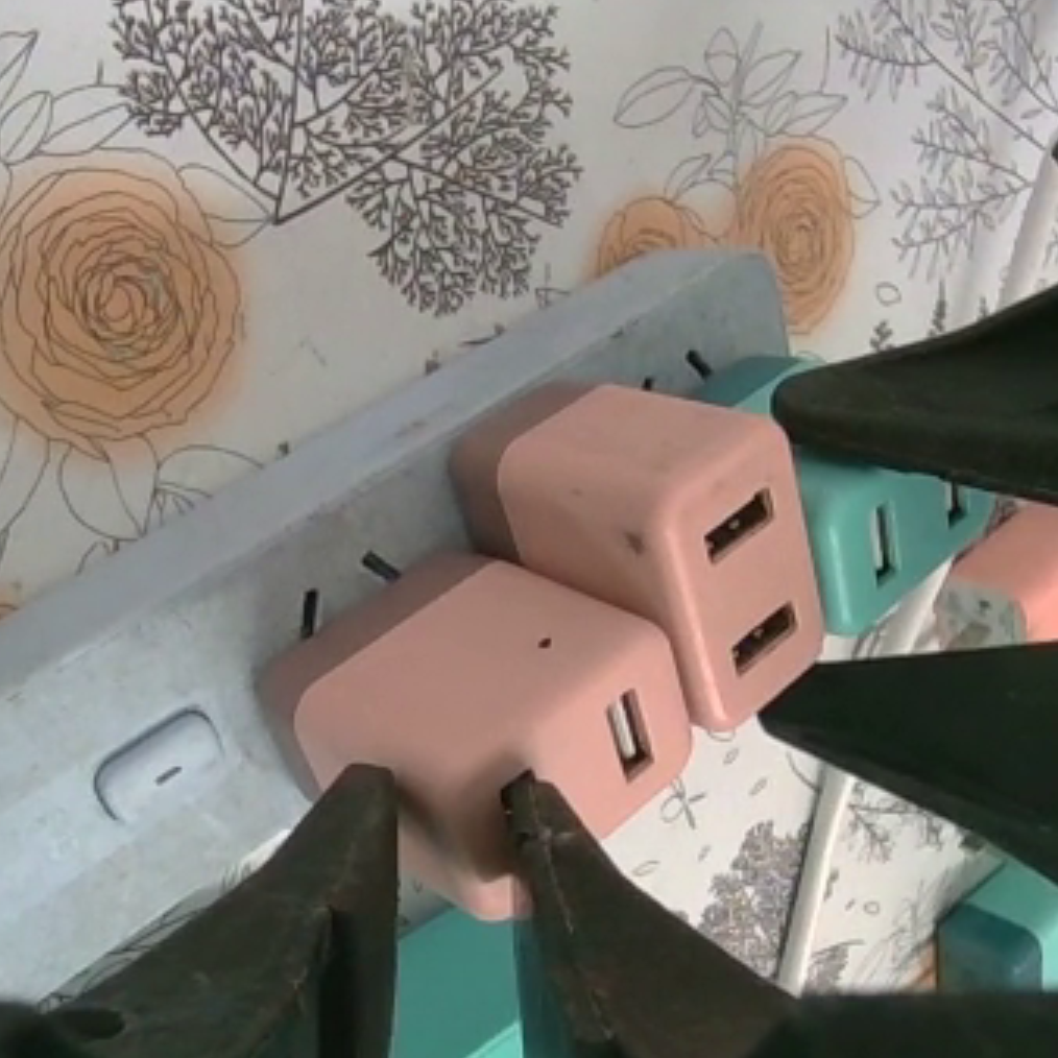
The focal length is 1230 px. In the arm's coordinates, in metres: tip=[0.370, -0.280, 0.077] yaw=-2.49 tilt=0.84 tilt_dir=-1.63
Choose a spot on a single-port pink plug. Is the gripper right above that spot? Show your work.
Single-port pink plug: pixel (467, 718)
Spot straight below the gripper: (449, 795)
Gap right in the image ≈ 0.005 m
Gap up in the image ≈ 0.009 m
Image right, in the arm's axes = (cos(yaw), sin(yaw)) = (cos(-2.49), sin(-2.49)) = (-0.795, -0.606)
Image up, in the arm's axes = (-sin(yaw), cos(yaw)) = (0.606, -0.795)
Move = gap right × image right + gap up × image up = 0.005 × (-0.795, -0.606) + 0.009 × (0.606, -0.795) = (0.001, -0.010) m
Goal = tip + move = (0.370, -0.280) + (0.001, -0.010) = (0.371, -0.290) m
Distance to move = √(0.001² + (-0.010)²) = 0.010 m
Lined up (within 0.02 m)? 0.010 < 0.02, so yes
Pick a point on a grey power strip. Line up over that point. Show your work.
Grey power strip: pixel (45, 749)
Spot straight below the gripper: (449, 795)
Gap right in the image ≈ -0.036 m
Gap up in the image ≈ 0.001 m
Image right, in the arm's axes = (cos(yaw), sin(yaw)) = (cos(-2.49), sin(-2.49)) = (-0.795, -0.606)
Image up, in the arm's axes = (-sin(yaw), cos(yaw)) = (0.606, -0.795)
Move = gap right × image right + gap up × image up = -0.036 × (-0.795, -0.606) + 0.001 × (0.606, -0.795) = (0.029, 0.021) m
Goal = tip + move = (0.370, -0.280) + (0.029, 0.021) = (0.399, -0.259) m
Distance to move = √(0.029² + 0.021²) = 0.036 m
Lined up already (within 0.02 m)? 0.036 ≥ 0.02, so no
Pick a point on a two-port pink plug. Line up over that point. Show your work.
Two-port pink plug: pixel (624, 514)
Spot straight below the gripper: (449, 795)
Gap right in the image ≈ 0.028 m
Gap up in the image ≈ 0.032 m
Image right, in the arm's axes = (cos(yaw), sin(yaw)) = (cos(-2.49), sin(-2.49)) = (-0.795, -0.606)
Image up, in the arm's axes = (-sin(yaw), cos(yaw)) = (0.606, -0.795)
Move = gap right × image right + gap up × image up = 0.028 × (-0.795, -0.606) + 0.032 × (0.606, -0.795) = (-0.003, -0.042) m
Goal = tip + move = (0.370, -0.280) + (-0.003, -0.042) = (0.367, -0.322) m
Distance to move = √((-0.003)² + (-0.042)²) = 0.042 m
Lined up already (within 0.02 m)? 0.042 ≥ 0.02, so no
